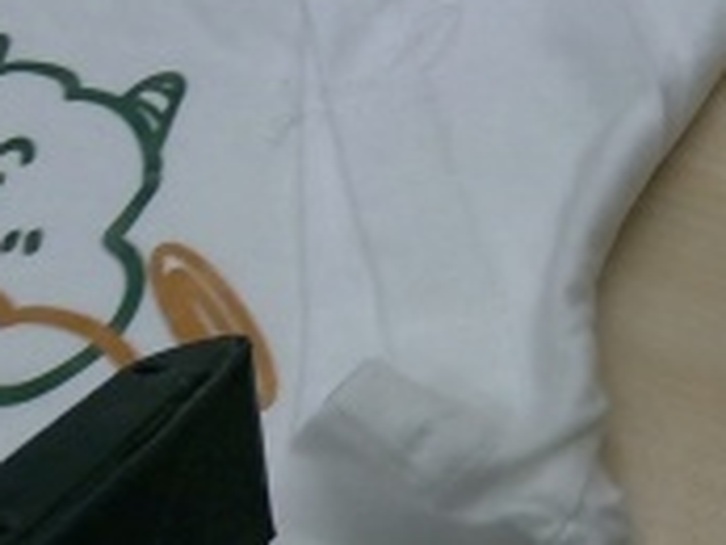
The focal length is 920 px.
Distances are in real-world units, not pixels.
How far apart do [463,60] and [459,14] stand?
0.017 m

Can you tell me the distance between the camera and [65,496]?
7.0 cm

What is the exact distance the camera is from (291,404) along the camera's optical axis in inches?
6.13

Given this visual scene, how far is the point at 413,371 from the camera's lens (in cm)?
15.0

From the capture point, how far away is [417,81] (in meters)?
0.191

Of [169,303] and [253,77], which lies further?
[253,77]

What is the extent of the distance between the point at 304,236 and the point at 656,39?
0.082m

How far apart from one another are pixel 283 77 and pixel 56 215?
2.12 inches

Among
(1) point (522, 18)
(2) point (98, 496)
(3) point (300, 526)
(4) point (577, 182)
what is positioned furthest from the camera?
(1) point (522, 18)

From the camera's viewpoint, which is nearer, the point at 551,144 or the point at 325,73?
the point at 551,144

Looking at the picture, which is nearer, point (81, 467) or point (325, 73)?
point (81, 467)

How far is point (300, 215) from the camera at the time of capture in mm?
182

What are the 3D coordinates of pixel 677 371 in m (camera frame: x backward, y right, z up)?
(-0.140, 0.050, -0.016)

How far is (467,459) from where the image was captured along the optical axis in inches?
5.22

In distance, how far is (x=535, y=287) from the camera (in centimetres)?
15.5

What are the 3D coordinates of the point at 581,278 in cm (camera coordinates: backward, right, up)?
(-15.3, 3.7, -0.1)

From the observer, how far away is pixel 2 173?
0.215 meters

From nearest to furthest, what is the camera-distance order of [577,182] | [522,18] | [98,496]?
[98,496], [577,182], [522,18]

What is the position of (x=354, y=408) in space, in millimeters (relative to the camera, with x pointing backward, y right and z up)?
(-134, -1, -20)

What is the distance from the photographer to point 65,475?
0.237ft

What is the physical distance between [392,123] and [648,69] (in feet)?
0.173

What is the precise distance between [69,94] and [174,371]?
0.153m

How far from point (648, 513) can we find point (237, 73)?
0.442 ft
